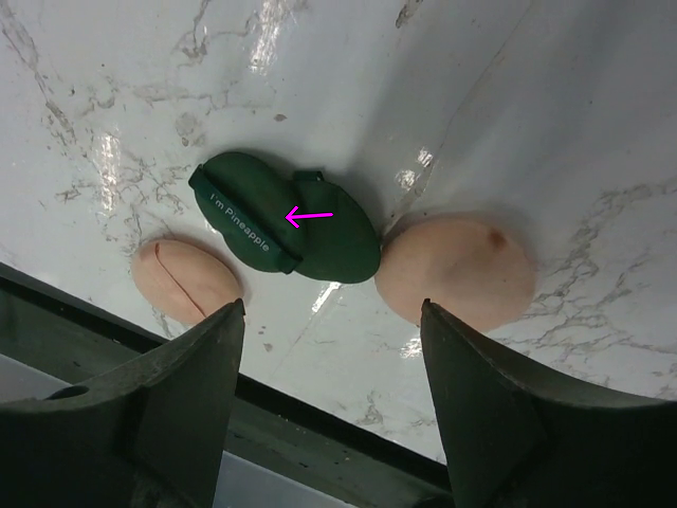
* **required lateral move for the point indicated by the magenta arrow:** Left.
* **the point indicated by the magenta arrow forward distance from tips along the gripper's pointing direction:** 3 centimeters.
